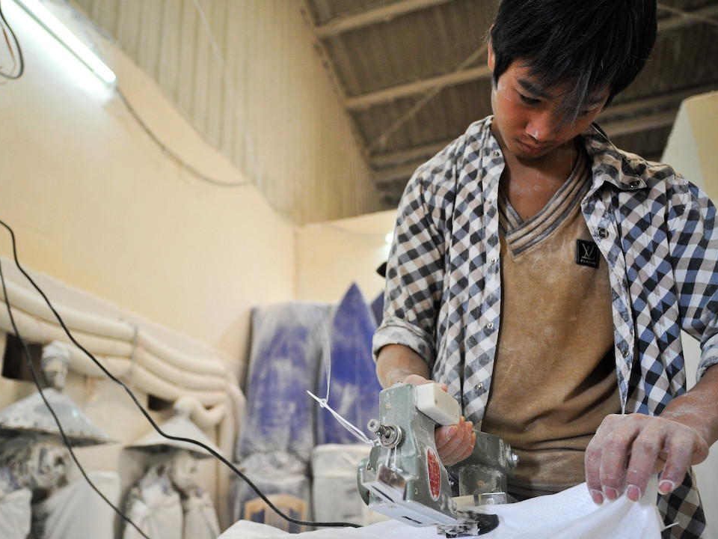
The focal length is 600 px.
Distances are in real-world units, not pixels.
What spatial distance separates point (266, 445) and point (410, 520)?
221cm

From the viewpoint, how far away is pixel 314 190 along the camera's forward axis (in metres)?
5.06

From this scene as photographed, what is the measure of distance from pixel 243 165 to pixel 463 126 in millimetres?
3230

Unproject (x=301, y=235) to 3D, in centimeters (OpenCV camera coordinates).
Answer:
(-44, -25, 448)

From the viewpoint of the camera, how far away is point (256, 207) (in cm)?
378

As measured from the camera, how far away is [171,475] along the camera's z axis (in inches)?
89.7

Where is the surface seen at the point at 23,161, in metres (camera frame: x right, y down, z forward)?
(-1.13, -0.37, 1.96)

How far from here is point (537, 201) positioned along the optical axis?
1104 mm

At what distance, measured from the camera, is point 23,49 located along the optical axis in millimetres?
2065

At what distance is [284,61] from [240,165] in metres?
1.42

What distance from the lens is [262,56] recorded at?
4.27 m

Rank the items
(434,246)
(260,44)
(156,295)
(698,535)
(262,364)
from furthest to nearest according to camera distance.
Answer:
(260,44) > (262,364) > (156,295) > (434,246) > (698,535)

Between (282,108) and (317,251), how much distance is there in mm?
1127

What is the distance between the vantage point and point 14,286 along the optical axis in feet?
5.83

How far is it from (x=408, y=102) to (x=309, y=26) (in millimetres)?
1281

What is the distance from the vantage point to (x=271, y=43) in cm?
447

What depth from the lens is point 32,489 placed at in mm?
1633

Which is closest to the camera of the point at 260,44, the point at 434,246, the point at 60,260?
the point at 434,246

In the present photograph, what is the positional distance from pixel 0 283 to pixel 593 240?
1609 mm

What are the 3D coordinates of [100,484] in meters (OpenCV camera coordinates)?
(-0.83, 0.69, 1.87)

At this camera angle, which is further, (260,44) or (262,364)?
(260,44)

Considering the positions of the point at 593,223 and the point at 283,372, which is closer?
the point at 593,223

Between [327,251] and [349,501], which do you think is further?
[327,251]
